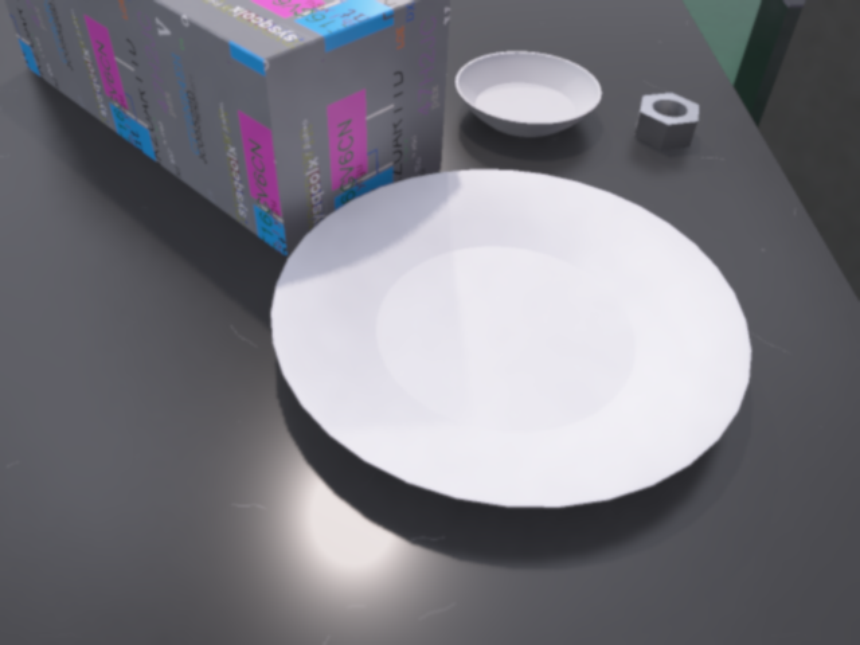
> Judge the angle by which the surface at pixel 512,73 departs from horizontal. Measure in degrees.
46
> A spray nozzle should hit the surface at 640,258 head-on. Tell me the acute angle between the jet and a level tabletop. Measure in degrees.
69
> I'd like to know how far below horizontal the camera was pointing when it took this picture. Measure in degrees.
45
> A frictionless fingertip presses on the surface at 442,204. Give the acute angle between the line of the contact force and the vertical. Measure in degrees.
21
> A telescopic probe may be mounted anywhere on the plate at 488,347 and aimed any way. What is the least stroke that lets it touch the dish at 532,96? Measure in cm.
4.9
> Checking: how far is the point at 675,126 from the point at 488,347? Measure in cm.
19.9
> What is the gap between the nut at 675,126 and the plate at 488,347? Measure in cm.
8.3
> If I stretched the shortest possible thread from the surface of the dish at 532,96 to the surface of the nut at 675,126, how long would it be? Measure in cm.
2.4
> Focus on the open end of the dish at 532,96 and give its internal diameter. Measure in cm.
8.2
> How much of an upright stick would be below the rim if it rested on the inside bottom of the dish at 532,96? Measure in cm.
1.4
